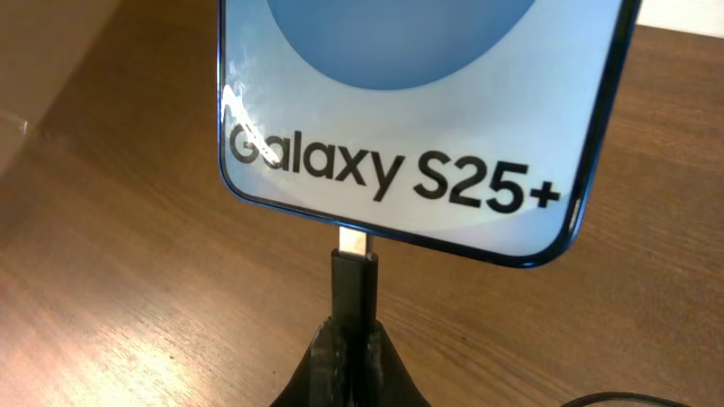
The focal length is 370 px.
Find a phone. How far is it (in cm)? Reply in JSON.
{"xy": [415, 109], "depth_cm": 6.2}
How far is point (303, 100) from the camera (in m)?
0.07
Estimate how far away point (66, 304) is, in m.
0.51
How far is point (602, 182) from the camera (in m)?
0.36
